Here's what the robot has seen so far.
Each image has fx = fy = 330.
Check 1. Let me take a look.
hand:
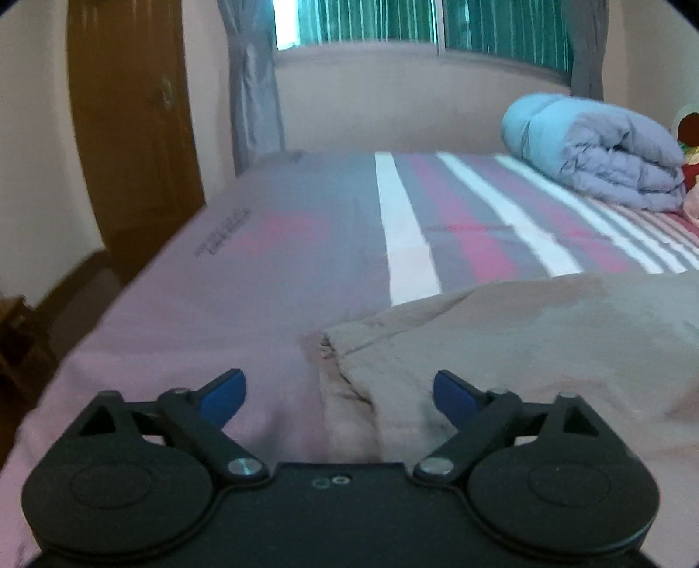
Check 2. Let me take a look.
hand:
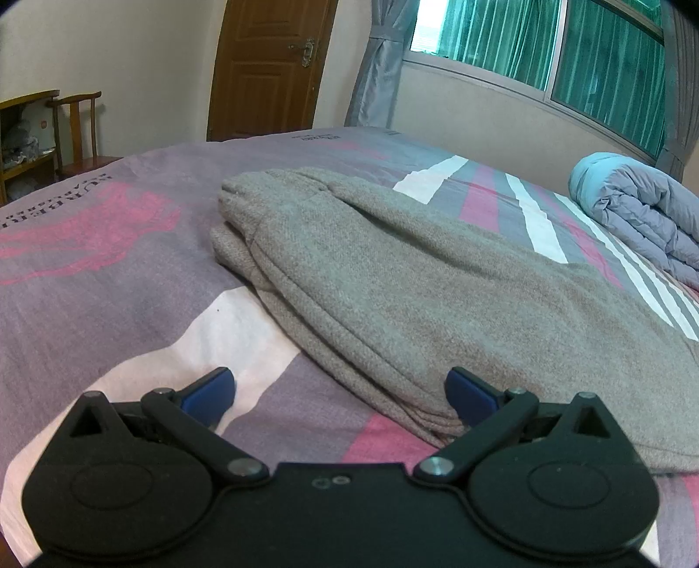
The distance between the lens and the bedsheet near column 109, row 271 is 0.162 meters.
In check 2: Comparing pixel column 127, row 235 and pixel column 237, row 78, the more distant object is pixel column 237, row 78.
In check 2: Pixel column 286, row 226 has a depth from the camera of 0.171 meters.
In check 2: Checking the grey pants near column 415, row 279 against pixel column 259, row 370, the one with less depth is pixel column 259, row 370.
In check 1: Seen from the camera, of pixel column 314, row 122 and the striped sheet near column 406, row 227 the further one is pixel column 314, row 122.
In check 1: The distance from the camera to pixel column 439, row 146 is 1.366 meters.
